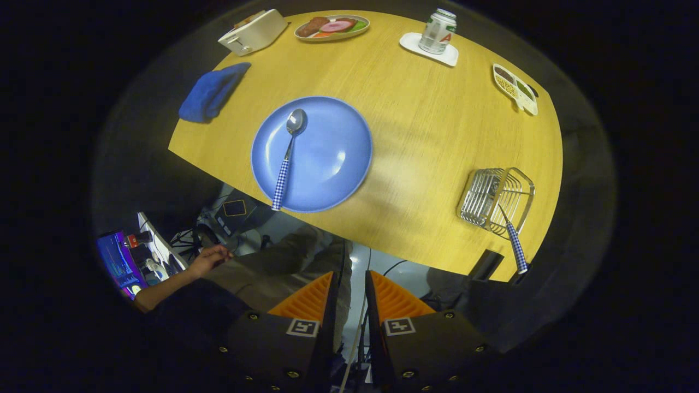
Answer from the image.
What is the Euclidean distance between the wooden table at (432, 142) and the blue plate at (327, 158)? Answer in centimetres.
Looks like 17.7 cm.
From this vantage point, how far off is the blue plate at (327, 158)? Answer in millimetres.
Roughly 277 mm from the viewpoint.
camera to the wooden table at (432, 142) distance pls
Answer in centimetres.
About 26.5 cm.
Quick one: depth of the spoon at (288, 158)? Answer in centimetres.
Approximately 26.1 cm.
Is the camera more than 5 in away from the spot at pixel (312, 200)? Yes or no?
Yes
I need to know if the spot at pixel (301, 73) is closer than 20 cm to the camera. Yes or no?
No
